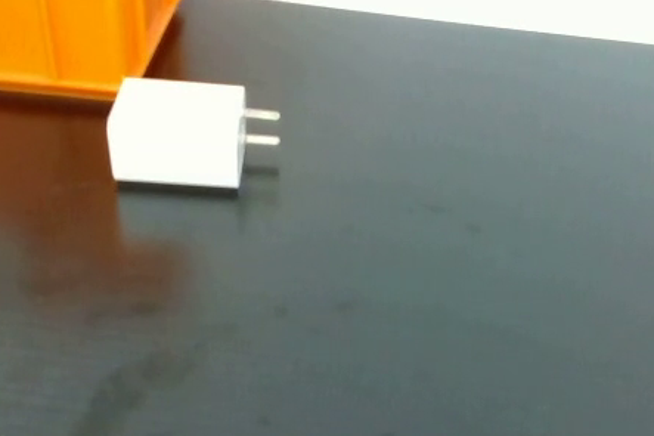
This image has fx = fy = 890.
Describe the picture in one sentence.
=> A white plug-in charger with two metal prongs lies on a dark tabletop, next to part of an orange plastic object at the upper left.
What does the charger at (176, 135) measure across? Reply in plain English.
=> Close to 0.047 m.
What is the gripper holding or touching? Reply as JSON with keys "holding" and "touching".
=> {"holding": null, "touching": null}
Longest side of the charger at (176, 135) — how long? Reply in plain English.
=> around 0.076 m
